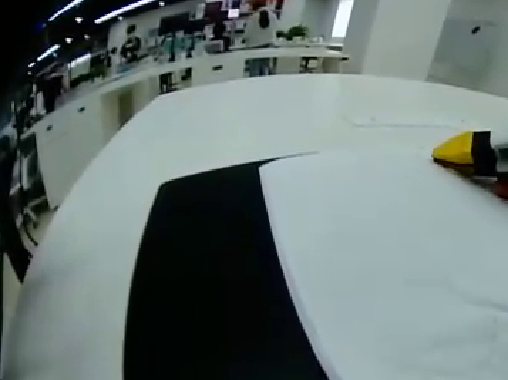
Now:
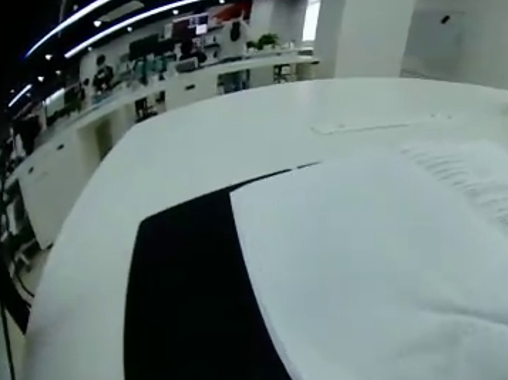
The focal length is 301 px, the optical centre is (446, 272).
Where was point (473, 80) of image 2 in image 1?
[498, 93]
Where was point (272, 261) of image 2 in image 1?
[302, 237]
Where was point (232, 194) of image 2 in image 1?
[261, 168]
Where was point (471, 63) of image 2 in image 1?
[499, 75]
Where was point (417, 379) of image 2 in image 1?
[454, 371]
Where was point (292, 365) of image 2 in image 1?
[319, 345]
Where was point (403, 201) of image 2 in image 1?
[439, 196]
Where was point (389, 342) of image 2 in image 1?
[425, 331]
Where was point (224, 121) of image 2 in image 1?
[253, 101]
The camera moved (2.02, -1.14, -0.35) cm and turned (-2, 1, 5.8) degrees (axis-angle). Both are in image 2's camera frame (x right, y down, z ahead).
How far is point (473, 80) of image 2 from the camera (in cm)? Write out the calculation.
Match in image 1: (498, 93)
Lens distortion: too large to triangulate
Depth ≈ 259.4 cm
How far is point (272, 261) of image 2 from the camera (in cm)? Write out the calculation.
Match in image 1: (302, 237)
Lens distortion: too large to triangulate
Depth ≈ 18.3 cm
